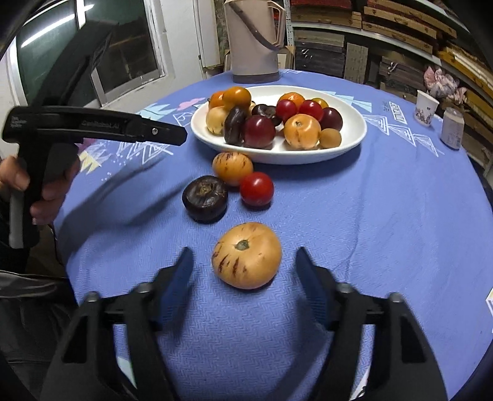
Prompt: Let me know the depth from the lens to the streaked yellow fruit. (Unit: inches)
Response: about 4.3 in

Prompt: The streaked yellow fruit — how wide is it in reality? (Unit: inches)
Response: about 1.8 in

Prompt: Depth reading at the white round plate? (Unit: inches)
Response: about 7.4 in

